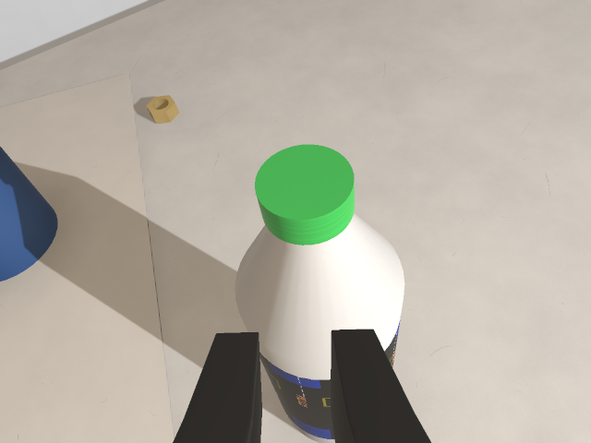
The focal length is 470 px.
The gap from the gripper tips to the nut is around 16 inches.
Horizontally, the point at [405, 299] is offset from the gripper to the right.
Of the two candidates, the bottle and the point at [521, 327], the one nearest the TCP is the bottle.
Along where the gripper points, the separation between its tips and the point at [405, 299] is 8 inches.
